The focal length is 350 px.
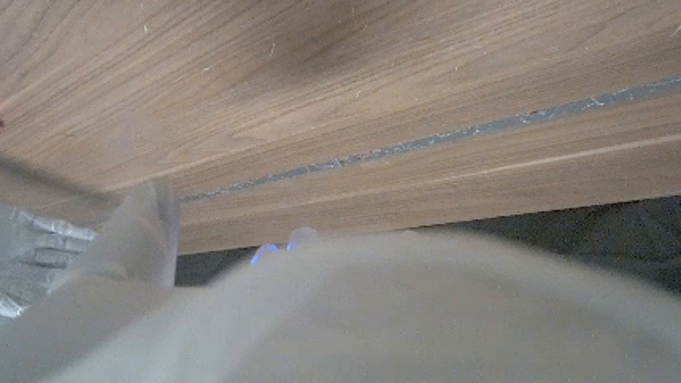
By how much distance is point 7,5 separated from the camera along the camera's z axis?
0.242 metres

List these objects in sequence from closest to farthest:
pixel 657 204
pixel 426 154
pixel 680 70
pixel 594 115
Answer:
pixel 680 70, pixel 594 115, pixel 426 154, pixel 657 204

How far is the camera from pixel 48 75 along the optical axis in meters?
0.303

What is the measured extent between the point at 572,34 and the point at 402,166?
20.3cm

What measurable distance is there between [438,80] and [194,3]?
0.202 metres

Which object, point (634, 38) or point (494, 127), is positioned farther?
point (494, 127)

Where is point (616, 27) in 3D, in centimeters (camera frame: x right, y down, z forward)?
(18.8, -10.2, 28.4)

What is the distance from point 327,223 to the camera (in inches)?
25.17

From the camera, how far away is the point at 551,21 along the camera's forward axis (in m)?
0.277

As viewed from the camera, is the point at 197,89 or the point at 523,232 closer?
the point at 197,89

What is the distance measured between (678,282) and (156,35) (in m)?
0.673

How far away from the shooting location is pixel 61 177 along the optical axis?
0.479 meters

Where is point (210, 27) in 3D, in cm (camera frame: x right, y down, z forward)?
(-9.9, -11.2, 26.7)

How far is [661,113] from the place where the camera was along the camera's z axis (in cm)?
37.1

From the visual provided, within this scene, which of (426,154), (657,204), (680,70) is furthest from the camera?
(657,204)

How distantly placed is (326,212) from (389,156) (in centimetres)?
18.8

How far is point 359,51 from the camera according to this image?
0.959 ft

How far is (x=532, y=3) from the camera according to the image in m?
0.263

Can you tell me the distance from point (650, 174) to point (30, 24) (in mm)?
649

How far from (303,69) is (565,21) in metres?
0.188

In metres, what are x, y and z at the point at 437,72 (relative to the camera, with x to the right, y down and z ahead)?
(0.077, -0.088, 0.316)

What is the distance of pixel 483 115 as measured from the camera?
0.367 m
